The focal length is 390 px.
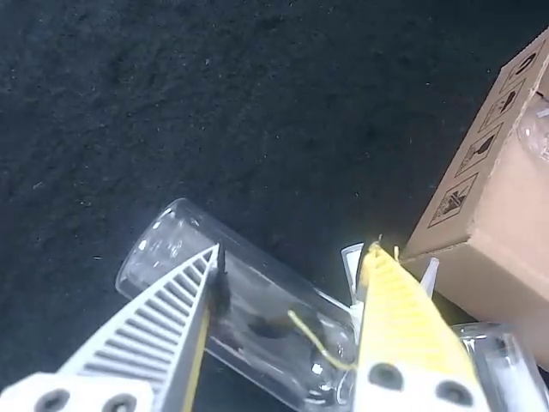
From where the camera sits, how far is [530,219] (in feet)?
0.67

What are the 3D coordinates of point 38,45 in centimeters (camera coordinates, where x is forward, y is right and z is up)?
(19.3, -11.2, 7.6)

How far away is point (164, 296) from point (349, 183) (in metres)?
0.12

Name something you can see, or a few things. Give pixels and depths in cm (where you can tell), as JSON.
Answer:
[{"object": "clear bottle", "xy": [257, 312]}, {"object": "box", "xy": [480, 215], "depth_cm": 14.2}]

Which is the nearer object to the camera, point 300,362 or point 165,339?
point 165,339

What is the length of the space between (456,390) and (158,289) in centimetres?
6.9

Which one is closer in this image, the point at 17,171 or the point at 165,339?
the point at 165,339

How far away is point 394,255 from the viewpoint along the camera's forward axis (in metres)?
0.18

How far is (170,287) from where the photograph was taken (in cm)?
10.0

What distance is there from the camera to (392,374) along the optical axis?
0.255 ft

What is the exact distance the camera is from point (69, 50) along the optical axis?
0.20 meters

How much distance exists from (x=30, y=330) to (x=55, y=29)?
145 millimetres

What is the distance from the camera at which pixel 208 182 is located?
0.18 meters

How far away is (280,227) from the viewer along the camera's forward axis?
0.592 feet

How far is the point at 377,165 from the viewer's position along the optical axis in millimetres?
199

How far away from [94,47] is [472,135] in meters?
0.20

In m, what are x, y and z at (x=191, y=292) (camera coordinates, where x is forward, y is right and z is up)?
(0.098, -0.018, -0.023)

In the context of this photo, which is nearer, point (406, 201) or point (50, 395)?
point (50, 395)
